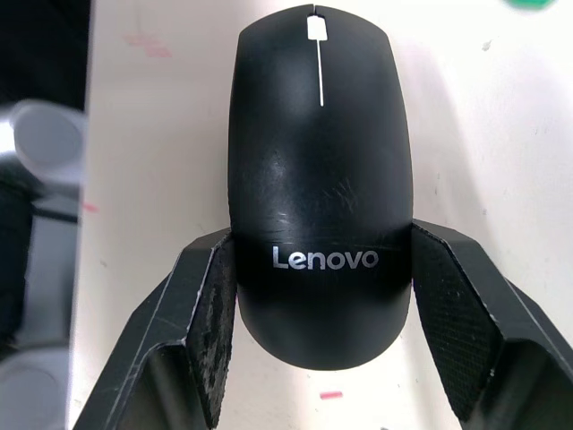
Need the farther of pixel (277, 281) and pixel (188, 278) from the camera. -> pixel (277, 281)
Need the farther of pixel (441, 299) and pixel (316, 96) from the camera. -> pixel (316, 96)
Need the farther of pixel (81, 273) and the mouse cover at (320, 187) from the camera. -> pixel (81, 273)
Need the farther of pixel (434, 98) and pixel (392, 178) from the camera. -> pixel (434, 98)
Based on this photo, what's the distance between the mouse cover at (320, 187) and pixel (316, 96)? -> about 2.6cm
Any idea how far pixel (441, 299) is from pixel (277, 281)? -> about 3.8cm
If you stretched a string from pixel (392, 178) straight to pixel (188, 278), how long would it be? -> about 5.8cm
